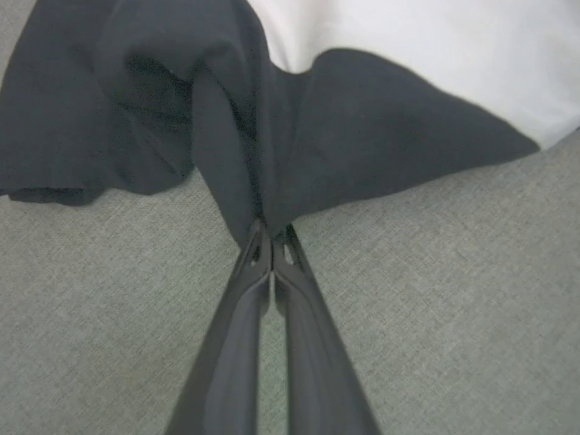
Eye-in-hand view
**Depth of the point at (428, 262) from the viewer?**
From the lens, the point at (428, 262) is about 0.136 m away.

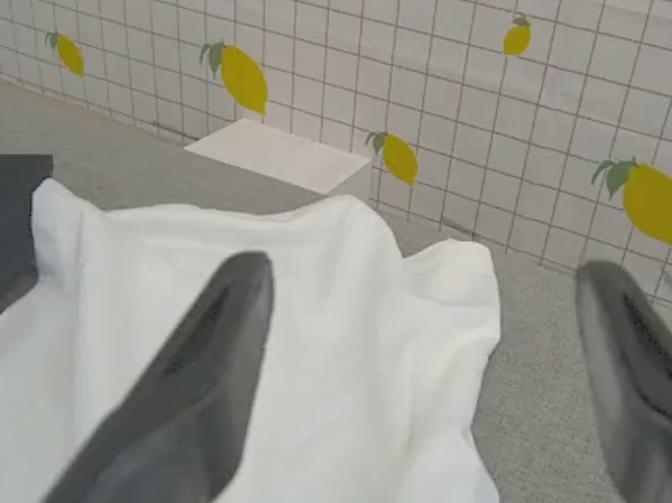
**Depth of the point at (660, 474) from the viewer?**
From the lens, the point at (660, 474) is about 0.078 m away.

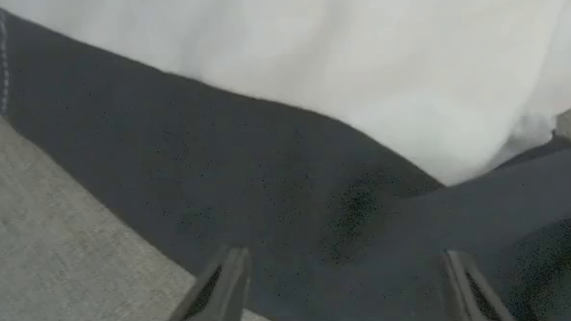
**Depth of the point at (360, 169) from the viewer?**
From the lens, the point at (360, 169) is about 0.145 m away.

